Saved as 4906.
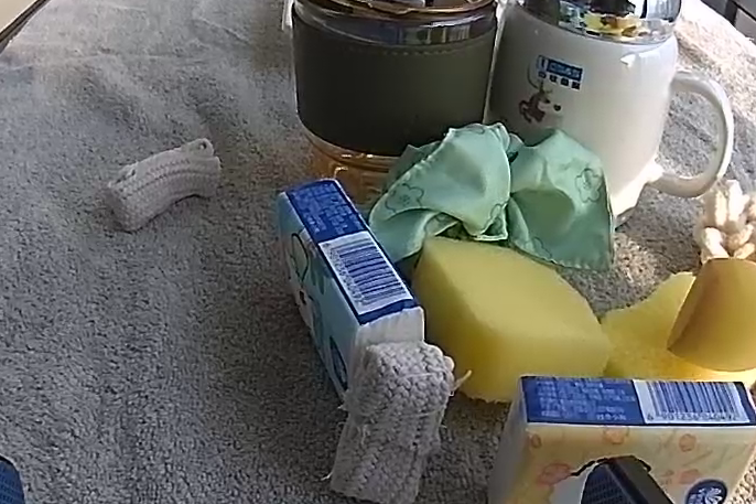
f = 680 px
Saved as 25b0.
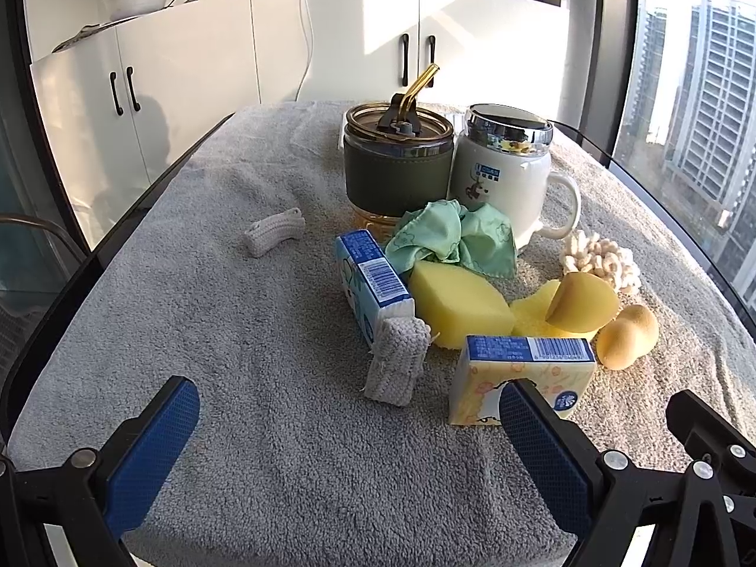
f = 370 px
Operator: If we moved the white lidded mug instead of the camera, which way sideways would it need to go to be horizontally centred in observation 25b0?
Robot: Left
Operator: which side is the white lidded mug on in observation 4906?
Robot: Right
